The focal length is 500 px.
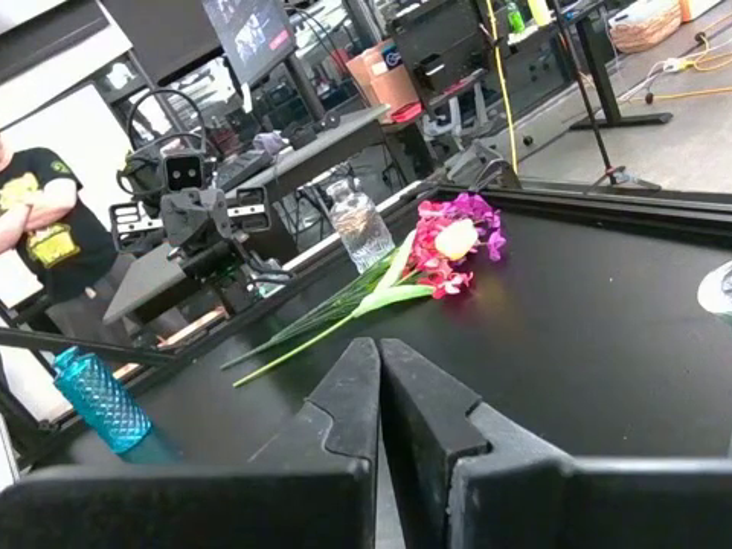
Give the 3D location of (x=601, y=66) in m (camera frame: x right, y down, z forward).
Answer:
(1.406, -1.248, 3.014)

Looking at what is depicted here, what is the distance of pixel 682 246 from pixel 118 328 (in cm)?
105.9

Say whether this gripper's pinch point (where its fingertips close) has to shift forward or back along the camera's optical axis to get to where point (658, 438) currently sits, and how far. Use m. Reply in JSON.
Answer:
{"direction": "forward", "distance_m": 0.167}

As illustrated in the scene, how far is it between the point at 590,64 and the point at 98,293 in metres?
2.991

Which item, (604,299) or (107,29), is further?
(107,29)

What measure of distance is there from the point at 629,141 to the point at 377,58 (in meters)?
1.550

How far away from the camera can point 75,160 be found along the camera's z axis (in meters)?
2.781

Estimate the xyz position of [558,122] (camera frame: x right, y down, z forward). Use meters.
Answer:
(1.419, -1.122, 3.713)

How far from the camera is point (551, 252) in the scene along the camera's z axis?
1.658 ft

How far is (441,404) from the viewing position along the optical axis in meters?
0.074

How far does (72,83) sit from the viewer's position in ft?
9.911

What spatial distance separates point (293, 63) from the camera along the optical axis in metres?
1.383

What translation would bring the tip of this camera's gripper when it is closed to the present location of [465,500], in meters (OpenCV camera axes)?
(0.007, 0.007, -0.053)

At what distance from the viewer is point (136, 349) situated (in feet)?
2.313

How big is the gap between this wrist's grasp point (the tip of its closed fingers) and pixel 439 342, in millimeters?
358

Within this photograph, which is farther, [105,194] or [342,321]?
[105,194]

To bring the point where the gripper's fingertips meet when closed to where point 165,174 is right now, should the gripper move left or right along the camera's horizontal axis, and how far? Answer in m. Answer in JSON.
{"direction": "left", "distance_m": 0.247}

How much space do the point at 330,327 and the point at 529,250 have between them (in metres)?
0.244

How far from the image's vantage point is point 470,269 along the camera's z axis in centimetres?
55.8

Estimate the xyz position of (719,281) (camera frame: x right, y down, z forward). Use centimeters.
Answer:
(9.9, 0.2, 14.3)

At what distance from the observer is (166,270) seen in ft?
3.560

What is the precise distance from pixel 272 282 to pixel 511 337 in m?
0.437

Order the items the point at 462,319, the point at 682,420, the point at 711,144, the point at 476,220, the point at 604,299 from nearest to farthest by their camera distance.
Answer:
the point at 682,420, the point at 604,299, the point at 462,319, the point at 476,220, the point at 711,144

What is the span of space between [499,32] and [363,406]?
2636 mm

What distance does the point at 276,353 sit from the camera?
608mm

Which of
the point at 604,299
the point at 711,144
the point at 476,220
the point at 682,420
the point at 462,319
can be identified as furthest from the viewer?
the point at 711,144

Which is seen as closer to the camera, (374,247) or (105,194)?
(374,247)
